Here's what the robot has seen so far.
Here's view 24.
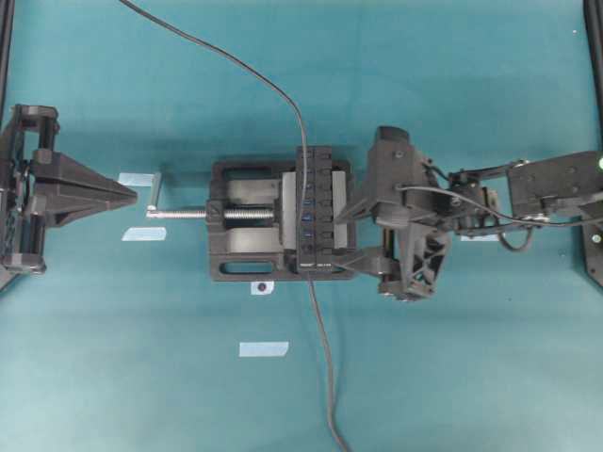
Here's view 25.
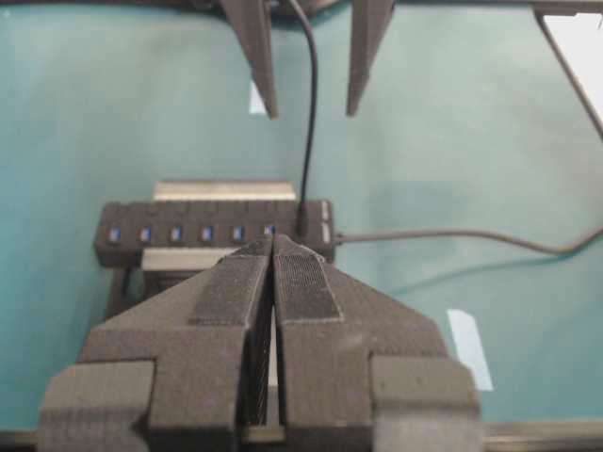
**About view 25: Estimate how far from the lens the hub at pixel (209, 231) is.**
41.0cm

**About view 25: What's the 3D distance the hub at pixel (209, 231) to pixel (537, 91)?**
38.3cm

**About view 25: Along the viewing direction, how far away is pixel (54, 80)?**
59.1cm

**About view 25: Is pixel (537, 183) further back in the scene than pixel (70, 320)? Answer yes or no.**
Yes

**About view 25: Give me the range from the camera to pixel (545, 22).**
69.0cm

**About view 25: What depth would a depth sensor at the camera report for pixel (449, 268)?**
44.9cm

